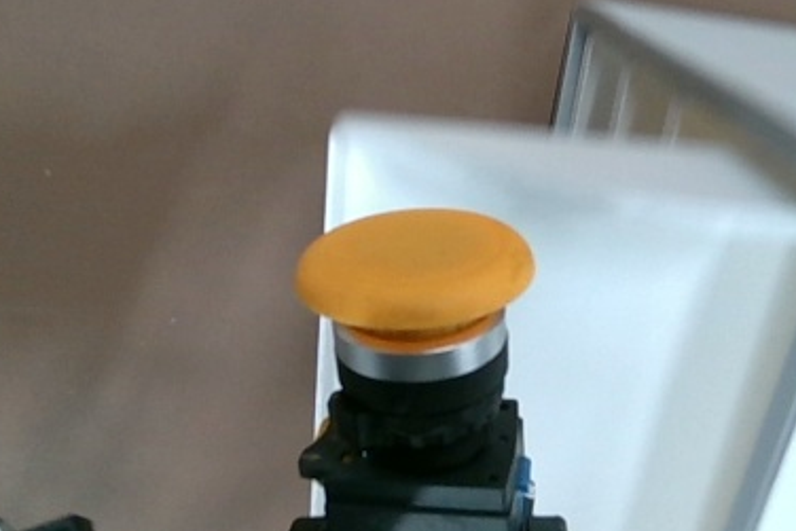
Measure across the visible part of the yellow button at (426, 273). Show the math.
Physical size ≈ 3.8 cm
Edges: (297, 273), (532, 273)
Size in the image = 532 − 297 = 235 px
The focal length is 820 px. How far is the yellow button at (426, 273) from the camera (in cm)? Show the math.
Depth = focal length × physical size / size in the image = 820 × 3.8 / 235 = 13.3 cm
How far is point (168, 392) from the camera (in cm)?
50.8
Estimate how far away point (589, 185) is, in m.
0.19
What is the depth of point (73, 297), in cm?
47.1
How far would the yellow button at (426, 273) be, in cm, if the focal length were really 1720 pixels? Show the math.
Depth = focal length × physical size / size in the image = 1720 × 3.8 / 235 = 27.8 cm
